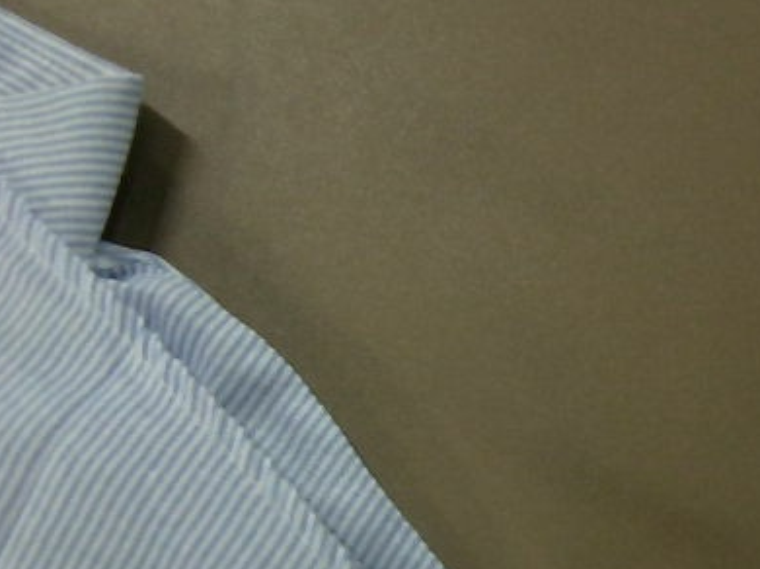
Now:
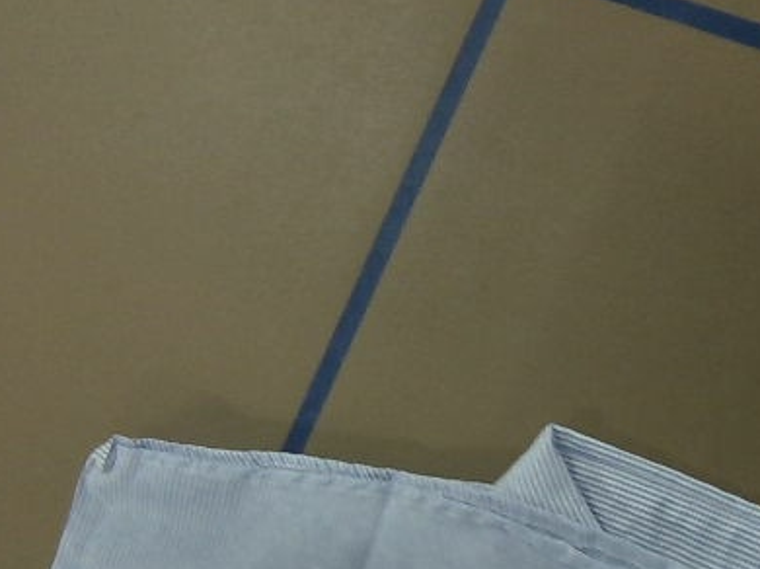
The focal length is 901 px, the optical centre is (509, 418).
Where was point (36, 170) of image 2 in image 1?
out of view
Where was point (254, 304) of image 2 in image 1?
out of view
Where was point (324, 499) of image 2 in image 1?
out of view
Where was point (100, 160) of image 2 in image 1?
out of view
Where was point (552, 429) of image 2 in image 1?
out of view
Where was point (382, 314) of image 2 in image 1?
out of view
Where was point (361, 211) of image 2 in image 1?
out of view
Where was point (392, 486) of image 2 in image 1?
out of view
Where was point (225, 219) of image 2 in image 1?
out of view
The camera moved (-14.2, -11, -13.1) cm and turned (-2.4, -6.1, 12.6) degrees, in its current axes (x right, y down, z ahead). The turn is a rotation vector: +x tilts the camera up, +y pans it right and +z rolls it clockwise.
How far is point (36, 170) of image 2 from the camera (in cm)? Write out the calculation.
In image 1: out of view, so can't triangulate
Estimated depth ≈ 44.6 cm
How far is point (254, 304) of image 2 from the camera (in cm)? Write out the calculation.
In image 1: out of view, so can't triangulate
Estimated depth ≈ 40.4 cm
